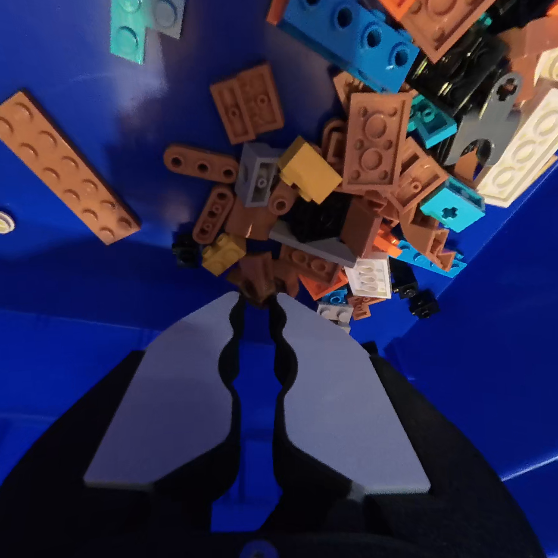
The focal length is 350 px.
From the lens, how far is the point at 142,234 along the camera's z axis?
0.429 feet

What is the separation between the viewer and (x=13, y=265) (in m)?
0.135

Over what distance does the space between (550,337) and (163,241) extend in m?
0.138

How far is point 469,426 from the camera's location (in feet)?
0.456

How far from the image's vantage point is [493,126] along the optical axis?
10.2cm

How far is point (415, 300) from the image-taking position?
0.162 metres

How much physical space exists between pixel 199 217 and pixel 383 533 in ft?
0.347

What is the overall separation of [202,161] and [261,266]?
0.138 ft

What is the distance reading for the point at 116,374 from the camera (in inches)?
3.25

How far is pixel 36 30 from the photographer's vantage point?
0.090 metres

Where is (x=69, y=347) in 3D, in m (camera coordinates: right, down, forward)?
(-0.095, 0.031, 0.149)

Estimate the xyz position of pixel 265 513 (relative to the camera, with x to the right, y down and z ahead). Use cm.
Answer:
(-0.6, 9.3, 12.7)

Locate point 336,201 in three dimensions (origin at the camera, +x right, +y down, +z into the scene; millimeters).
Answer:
(18, -25, 120)

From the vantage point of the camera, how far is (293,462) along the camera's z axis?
0.067m

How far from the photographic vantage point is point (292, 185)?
0.114m

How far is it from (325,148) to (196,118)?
1.54 inches
